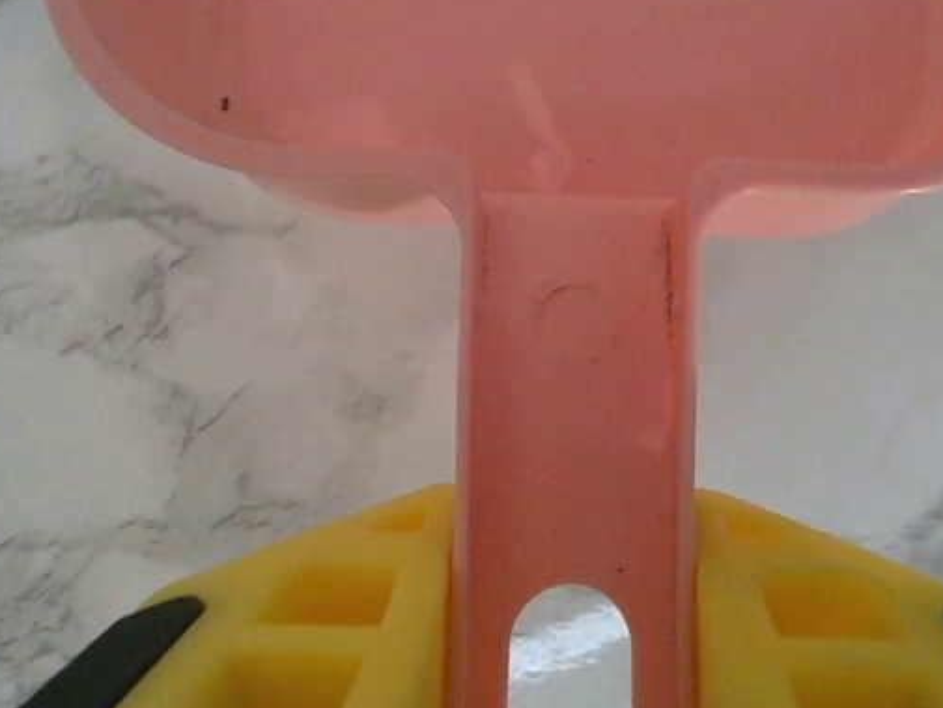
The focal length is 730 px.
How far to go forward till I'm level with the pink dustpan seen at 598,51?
around 58 mm
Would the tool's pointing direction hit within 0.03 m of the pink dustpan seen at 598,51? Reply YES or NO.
NO
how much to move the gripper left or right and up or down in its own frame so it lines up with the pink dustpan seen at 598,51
3 mm to the right and 49 mm up
